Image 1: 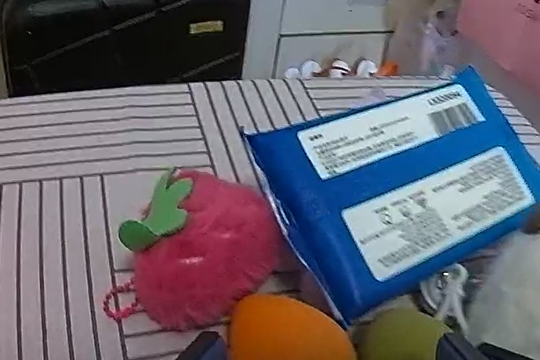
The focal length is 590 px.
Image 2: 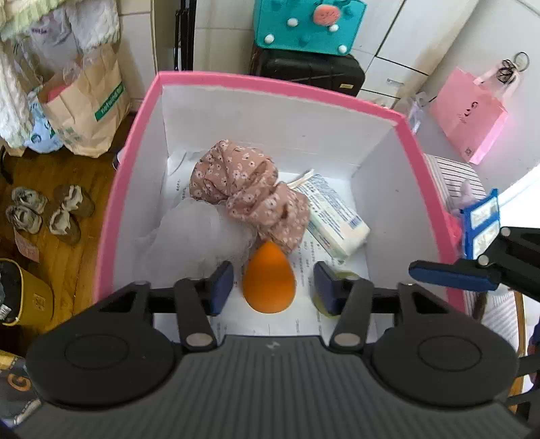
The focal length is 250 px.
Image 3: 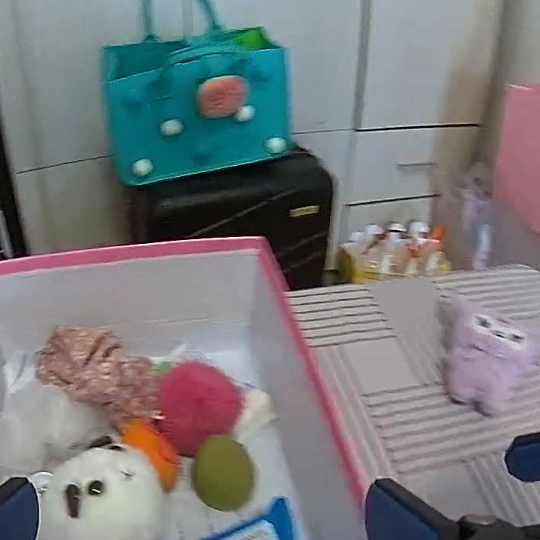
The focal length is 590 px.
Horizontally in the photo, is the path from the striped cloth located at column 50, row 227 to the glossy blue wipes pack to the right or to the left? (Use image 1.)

right

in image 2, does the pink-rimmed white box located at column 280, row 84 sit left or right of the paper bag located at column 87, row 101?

right

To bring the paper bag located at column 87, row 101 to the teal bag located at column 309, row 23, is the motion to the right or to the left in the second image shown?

right

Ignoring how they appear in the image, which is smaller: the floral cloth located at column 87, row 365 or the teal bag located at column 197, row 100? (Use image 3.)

floral cloth

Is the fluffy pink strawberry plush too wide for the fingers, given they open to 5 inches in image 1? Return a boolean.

False

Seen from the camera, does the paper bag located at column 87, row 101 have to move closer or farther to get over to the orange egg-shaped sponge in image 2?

closer

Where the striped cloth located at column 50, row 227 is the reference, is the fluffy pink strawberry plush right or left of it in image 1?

right

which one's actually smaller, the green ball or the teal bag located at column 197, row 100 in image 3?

green ball

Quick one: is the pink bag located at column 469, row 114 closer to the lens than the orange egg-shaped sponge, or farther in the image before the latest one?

farther

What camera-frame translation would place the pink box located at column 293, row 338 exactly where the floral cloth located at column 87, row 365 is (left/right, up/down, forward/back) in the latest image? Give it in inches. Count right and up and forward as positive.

-5.1, -0.6, 1.5

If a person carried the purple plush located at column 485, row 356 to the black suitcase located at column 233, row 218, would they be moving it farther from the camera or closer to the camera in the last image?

farther

